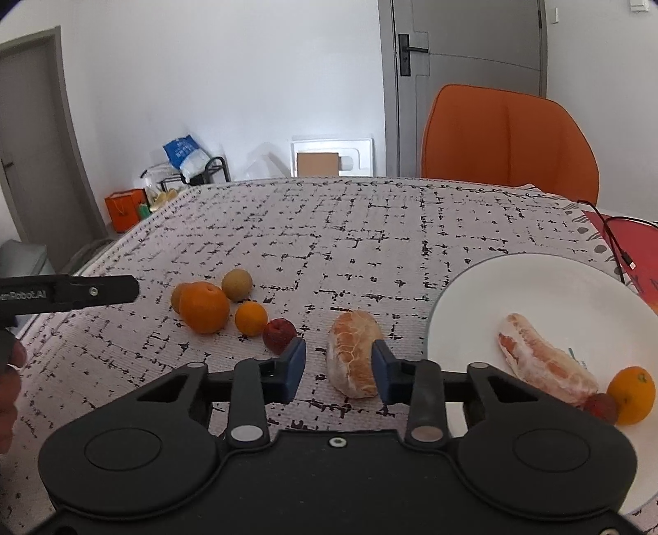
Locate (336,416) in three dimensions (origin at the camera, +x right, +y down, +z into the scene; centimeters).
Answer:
(-0.1, 8.5, 16.5)

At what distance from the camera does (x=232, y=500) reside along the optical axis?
0.038 meters

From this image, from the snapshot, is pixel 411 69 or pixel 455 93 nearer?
pixel 455 93

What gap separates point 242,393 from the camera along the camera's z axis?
7.2 cm

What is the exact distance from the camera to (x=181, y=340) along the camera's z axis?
0.221 meters

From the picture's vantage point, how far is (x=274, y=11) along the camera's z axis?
1200 mm

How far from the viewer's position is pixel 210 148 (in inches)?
69.50

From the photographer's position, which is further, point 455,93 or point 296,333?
point 455,93

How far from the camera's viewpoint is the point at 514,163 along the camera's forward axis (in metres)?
0.627

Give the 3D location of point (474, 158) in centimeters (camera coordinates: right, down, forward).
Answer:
(30.6, -25.4, 60.9)

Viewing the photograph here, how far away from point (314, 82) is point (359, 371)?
5.464 ft

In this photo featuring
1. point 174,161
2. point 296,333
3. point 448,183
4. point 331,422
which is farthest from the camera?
point 174,161

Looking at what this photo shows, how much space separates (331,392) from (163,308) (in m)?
0.181

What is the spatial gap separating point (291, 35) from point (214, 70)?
0.529 m

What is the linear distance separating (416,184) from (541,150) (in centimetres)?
44.1

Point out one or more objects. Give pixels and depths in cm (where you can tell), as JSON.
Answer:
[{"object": "yellow-brown fruit", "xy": [237, 284], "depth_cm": 24.7}, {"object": "orange chair", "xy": [510, 140], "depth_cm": 61.1}, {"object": "black cable", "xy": [615, 242]}, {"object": "peeled pomelo segment", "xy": [354, 354], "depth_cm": 18.1}, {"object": "red fruit", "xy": [601, 408]}, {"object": "white plate", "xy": [514, 288], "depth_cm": 20.4}]

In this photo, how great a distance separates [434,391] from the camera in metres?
0.074

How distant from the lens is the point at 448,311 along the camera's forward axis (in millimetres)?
180
